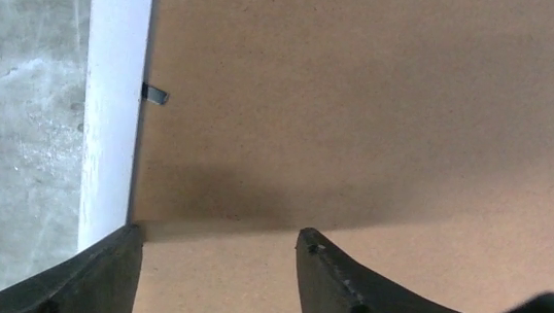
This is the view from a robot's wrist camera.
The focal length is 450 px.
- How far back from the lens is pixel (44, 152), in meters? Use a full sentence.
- Relative to the camera, pixel (44, 152) sits at a depth of 0.141 meters.
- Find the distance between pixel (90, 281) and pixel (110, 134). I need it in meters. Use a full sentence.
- The distance of pixel (90, 281) from pixel (110, 134) is about 0.059 meters.
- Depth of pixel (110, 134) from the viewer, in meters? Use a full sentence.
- From the lens, pixel (110, 134) is about 0.140 meters away.
